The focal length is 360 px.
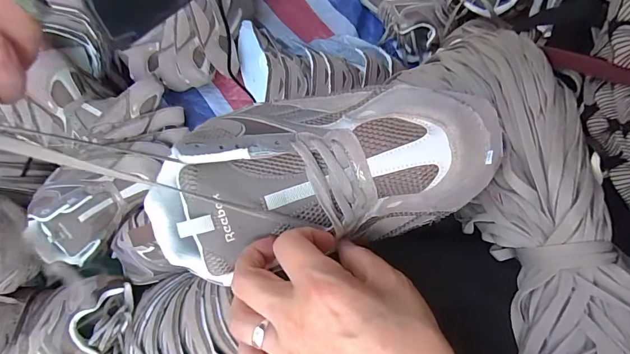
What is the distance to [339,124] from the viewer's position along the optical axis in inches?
10.69

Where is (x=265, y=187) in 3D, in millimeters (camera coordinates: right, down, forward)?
(-34, 8, 253)

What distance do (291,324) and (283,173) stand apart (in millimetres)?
102

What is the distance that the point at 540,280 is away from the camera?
0.245 meters

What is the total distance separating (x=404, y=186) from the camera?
267mm

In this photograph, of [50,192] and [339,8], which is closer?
[50,192]

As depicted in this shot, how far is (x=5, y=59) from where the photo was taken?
19.3cm

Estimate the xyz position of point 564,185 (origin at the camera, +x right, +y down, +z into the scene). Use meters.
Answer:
(0.167, 0.005, 0.243)

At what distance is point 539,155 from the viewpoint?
259 mm

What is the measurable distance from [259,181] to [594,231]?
0.741ft

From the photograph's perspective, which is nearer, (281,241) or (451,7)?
(281,241)

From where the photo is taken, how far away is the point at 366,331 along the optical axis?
183mm

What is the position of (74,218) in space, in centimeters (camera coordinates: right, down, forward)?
(-41.2, 7.1, 62.3)

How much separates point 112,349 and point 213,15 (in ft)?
2.223

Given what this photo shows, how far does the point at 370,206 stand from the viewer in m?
0.271

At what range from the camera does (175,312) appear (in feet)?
1.885

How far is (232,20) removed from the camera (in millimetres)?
848

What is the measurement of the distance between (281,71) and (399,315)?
602 mm

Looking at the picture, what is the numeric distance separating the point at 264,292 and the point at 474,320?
0.591 feet

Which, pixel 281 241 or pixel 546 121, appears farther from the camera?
pixel 546 121

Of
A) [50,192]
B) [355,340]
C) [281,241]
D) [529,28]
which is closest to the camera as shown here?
[355,340]

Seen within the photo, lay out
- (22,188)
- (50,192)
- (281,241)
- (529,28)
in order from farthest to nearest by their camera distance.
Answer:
(22,188) → (50,192) → (529,28) → (281,241)

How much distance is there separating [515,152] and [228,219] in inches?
8.64
